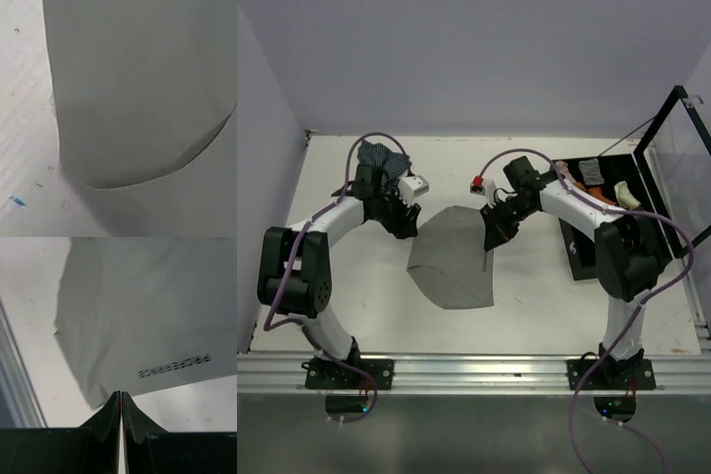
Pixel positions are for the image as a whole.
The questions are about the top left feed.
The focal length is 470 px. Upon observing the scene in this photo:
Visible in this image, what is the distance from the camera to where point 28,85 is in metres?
0.19

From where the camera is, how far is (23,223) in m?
0.19

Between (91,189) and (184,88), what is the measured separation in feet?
0.18

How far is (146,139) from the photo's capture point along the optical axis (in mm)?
191

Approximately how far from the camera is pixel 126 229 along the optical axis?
19.1 cm

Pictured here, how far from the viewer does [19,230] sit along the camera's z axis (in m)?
0.19

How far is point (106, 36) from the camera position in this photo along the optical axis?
190 mm

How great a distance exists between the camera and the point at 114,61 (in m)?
0.19

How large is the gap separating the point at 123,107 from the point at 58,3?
47mm

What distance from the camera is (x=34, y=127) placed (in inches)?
7.41

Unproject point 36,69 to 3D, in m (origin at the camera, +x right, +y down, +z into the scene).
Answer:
(-0.032, -0.019, 0.188)

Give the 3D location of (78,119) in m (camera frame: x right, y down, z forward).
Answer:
(-0.016, 0.001, 0.189)

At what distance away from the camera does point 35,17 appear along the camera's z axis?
0.19 metres

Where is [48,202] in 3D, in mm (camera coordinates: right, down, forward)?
(-28, 34, 188)
